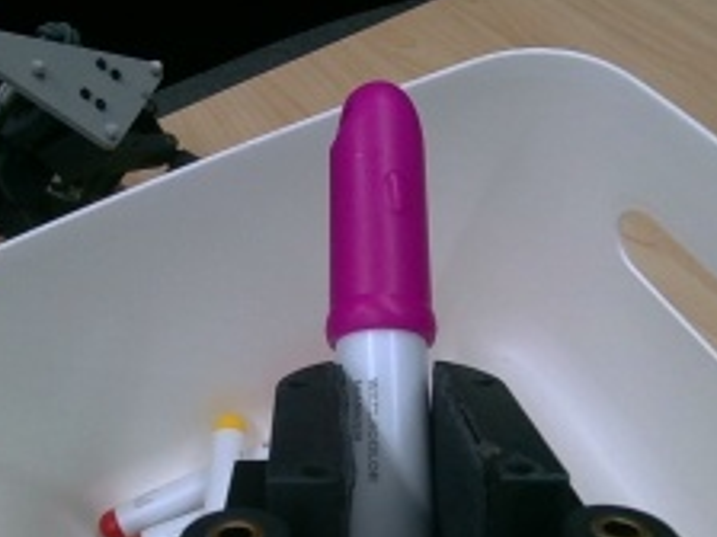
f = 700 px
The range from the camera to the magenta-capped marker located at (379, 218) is 11.2cm.
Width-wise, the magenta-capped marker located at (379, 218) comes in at 1.6cm.
